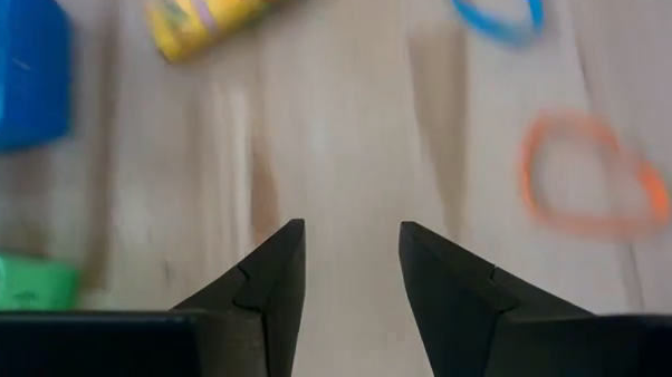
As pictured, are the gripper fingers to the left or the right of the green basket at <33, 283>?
right
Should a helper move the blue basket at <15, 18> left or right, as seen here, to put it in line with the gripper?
right
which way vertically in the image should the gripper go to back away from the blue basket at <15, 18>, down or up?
down
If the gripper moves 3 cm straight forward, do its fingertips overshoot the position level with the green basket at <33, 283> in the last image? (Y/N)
N
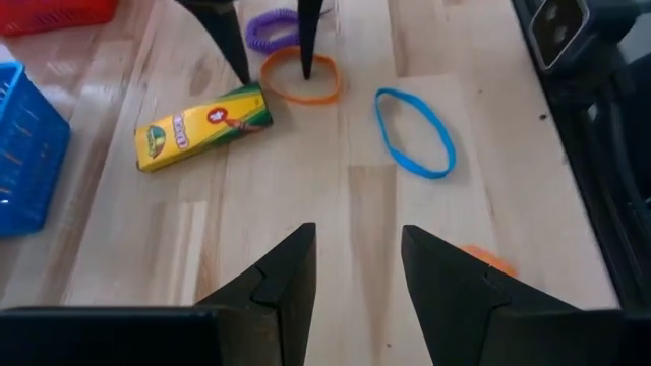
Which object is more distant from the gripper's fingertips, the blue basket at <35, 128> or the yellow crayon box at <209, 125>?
blue basket
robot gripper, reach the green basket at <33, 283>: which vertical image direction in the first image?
down
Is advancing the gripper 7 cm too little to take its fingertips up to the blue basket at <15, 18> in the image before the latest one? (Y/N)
Y
